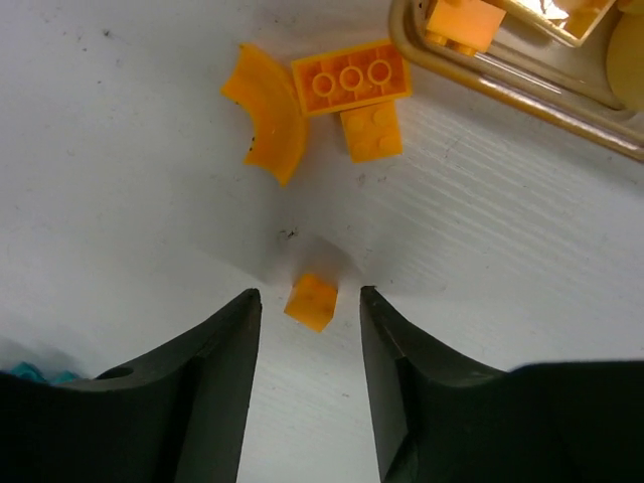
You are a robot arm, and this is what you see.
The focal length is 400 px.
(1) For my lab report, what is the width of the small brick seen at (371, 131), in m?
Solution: 0.016
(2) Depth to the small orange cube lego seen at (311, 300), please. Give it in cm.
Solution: 15.1
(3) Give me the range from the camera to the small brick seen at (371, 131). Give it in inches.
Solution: 4.7
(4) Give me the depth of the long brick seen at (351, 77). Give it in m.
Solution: 0.113
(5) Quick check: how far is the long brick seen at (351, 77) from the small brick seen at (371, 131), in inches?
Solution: 0.6
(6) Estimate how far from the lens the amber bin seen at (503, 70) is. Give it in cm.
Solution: 11.3
